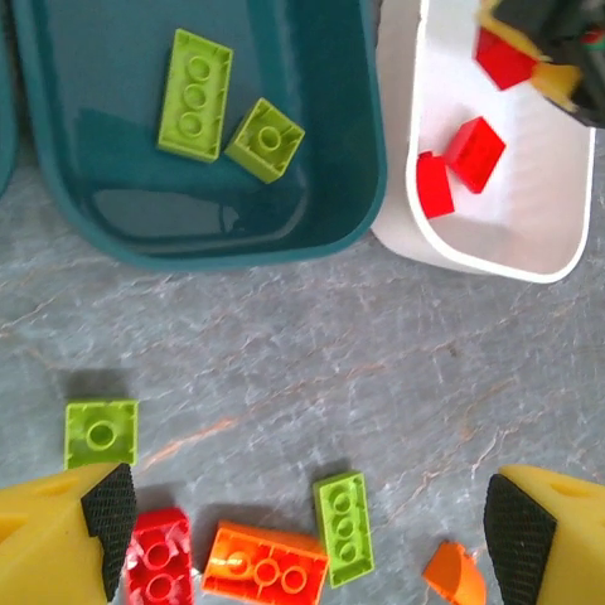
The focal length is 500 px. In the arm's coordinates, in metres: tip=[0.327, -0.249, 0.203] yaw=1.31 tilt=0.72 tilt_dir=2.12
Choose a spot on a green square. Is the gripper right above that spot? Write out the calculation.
Green square: pixel (101, 432)
Where the gripper would land: (126, 386)
Offset right in the image: about -0.014 m
Offset up in the image: about -0.019 m
Image right, in the arm's axes = (cos(yaw), sin(yaw)) = (cos(1.31), sin(1.31)) = (0.258, 0.966)
Image up, in the arm's axes = (-sin(yaw), cos(yaw)) = (-0.966, 0.258)
Move = offset right * image right + offset up * image up = -0.014 * (0.258, 0.966) + (-0.019) * (-0.966, 0.258) = (0.015, -0.018) m
Goal = tip + move = (0.327, -0.249) + (0.015, -0.018) = (0.342, -0.267) m
Length of the move = sqrt(0.015^2 + (-0.018)^2) = 0.023 m
Lined up (within 0.02 m)? 0.023 >= 0.02, so no
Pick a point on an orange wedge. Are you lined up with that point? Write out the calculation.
Orange wedge: pixel (456, 574)
Where the gripper would land: (126, 386)
Offset right in the image: about 0.208 m
Offset up in the image: about -0.139 m
Image right, in the arm's axes = (cos(yaw), sin(yaw)) = (cos(1.31), sin(1.31)) = (0.258, 0.966)
Image up, in the arm's axes = (-sin(yaw), cos(yaw)) = (-0.966, 0.258)
Move = offset right * image right + offset up * image up = 0.208 * (0.258, 0.966) + (-0.139) * (-0.966, 0.258) = (0.188, 0.165) m
Goal = tip + move = (0.327, -0.249) + (0.188, 0.165) = (0.515, -0.084) m
Length of the move = sqrt(0.188^2 + 0.165^2) = 0.250 m
Lined up (within 0.02 m)? 0.250 >= 0.02, so no
